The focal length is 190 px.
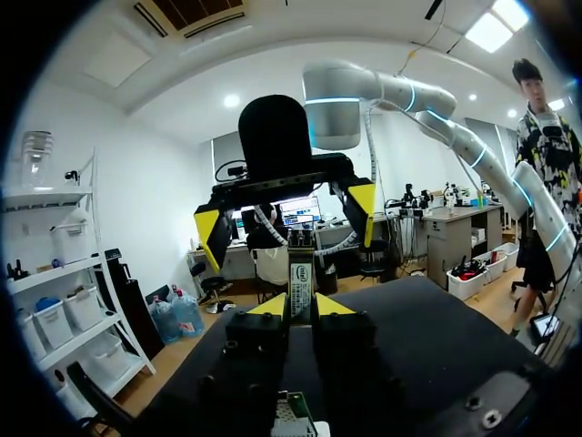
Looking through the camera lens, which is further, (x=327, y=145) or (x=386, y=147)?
(x=386, y=147)

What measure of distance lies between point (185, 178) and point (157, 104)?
1383 millimetres

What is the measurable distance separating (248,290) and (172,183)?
194.3 cm

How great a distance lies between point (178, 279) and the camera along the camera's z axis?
210.2 centimetres

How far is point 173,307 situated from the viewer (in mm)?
1438

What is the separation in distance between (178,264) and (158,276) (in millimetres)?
420

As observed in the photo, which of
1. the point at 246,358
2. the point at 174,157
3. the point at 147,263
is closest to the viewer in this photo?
the point at 246,358

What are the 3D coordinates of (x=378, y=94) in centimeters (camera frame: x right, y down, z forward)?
(14.3, -23.3, 26.9)

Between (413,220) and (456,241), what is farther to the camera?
(413,220)

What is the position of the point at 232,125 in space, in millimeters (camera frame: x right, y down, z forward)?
(-1061, -1529, 2594)

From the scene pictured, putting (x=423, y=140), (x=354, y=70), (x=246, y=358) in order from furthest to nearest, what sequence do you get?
(x=423, y=140) > (x=354, y=70) > (x=246, y=358)

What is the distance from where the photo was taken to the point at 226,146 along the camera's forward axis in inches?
116.97

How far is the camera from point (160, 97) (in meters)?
1.292

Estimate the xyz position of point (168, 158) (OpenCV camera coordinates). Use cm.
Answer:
(-189.2, -91.9, 217.5)

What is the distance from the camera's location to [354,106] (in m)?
0.266

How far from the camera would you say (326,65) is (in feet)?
0.757

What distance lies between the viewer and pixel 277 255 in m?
1.806

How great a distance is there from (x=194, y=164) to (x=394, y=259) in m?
3.508

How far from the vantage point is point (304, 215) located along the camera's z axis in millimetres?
2766

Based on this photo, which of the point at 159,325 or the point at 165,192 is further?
the point at 165,192

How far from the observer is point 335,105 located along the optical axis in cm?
26.1

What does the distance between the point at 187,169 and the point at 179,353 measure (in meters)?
2.631

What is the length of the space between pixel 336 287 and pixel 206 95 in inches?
108.72
